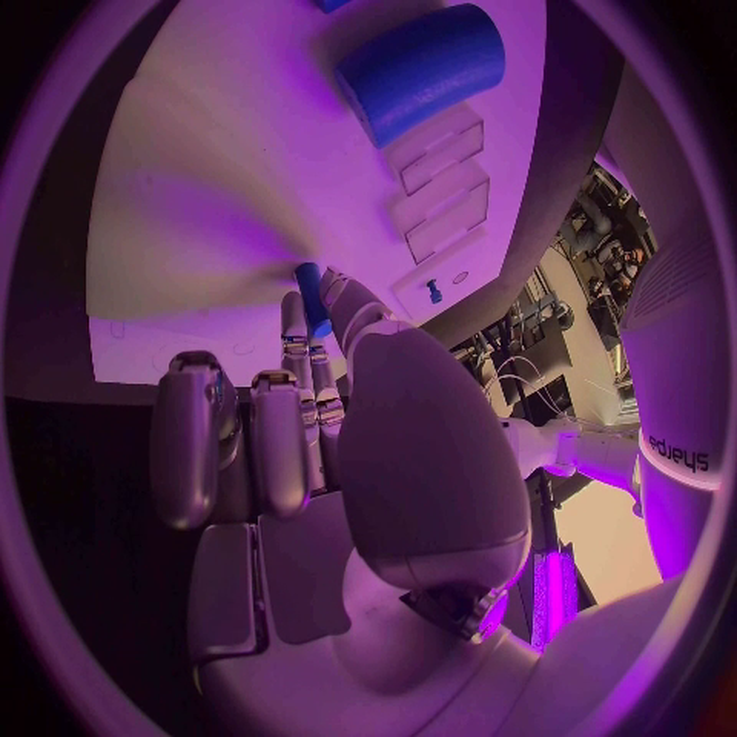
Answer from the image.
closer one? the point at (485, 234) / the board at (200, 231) The board at (200, 231) sits closer.
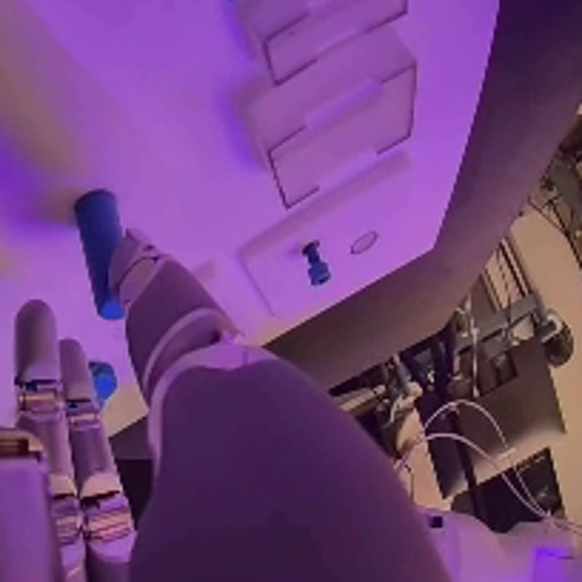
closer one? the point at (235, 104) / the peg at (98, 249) The peg at (98, 249) sits closer.
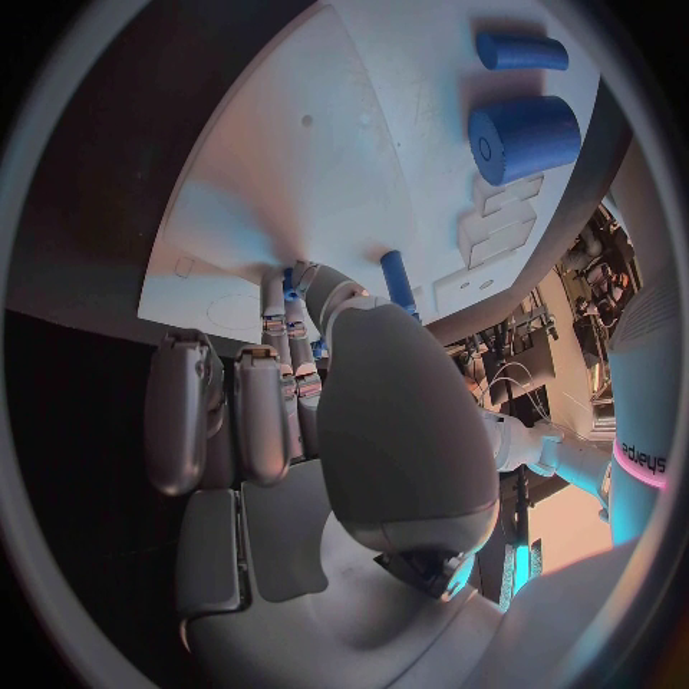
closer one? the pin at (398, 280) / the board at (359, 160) The board sits closer.
